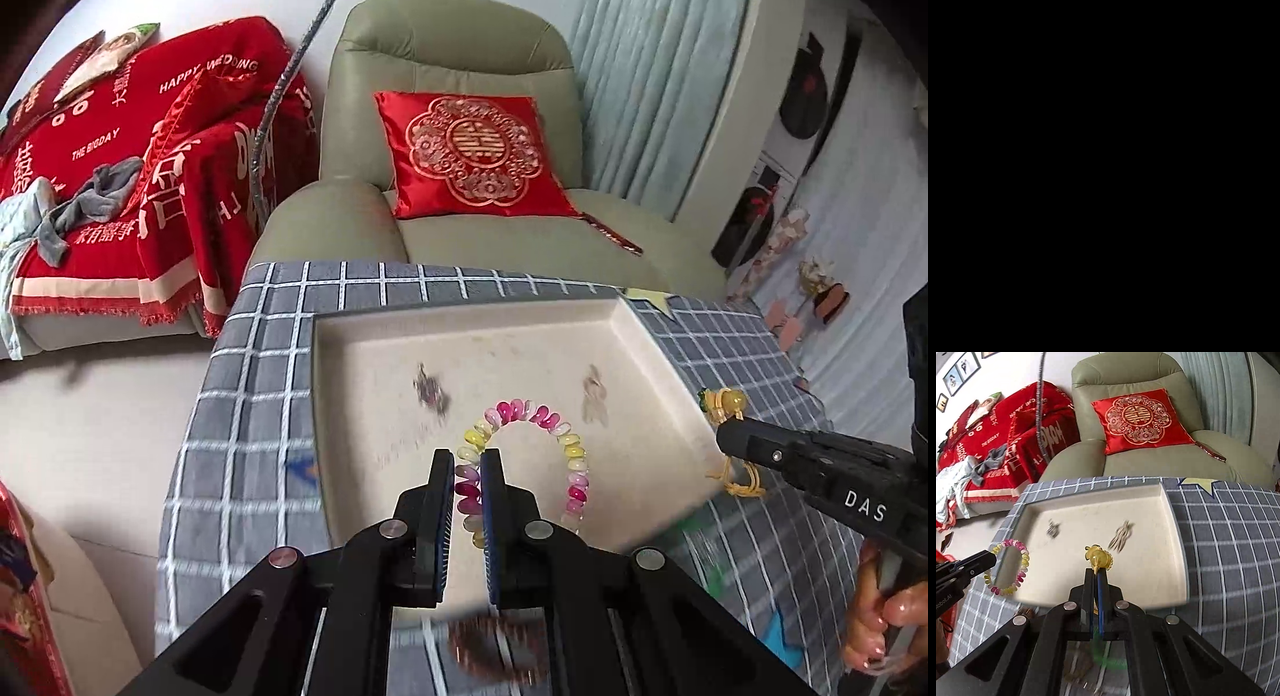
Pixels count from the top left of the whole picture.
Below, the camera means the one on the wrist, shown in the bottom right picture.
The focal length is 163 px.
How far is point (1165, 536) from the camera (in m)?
0.238
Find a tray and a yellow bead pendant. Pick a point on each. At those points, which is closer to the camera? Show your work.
Tray: at (1175, 547), depth ≈ 21.8 cm
Yellow bead pendant: at (1099, 557), depth ≈ 11.9 cm
Comparison: 11.9 < 21.8
Closer to the camera: yellow bead pendant
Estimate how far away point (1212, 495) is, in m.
0.259
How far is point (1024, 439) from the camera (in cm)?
67.8
